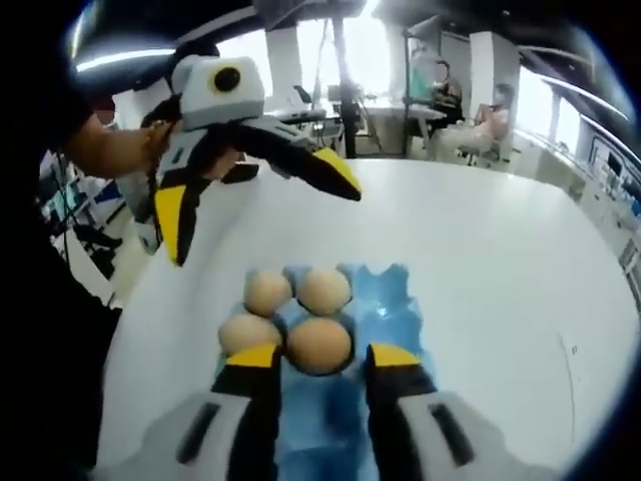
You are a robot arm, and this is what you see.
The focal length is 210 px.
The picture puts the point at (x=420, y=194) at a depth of 32 cm.
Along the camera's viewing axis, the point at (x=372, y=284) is 18 cm out.
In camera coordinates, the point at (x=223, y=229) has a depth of 29 cm.
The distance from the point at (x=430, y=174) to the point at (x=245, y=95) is 38 cm.
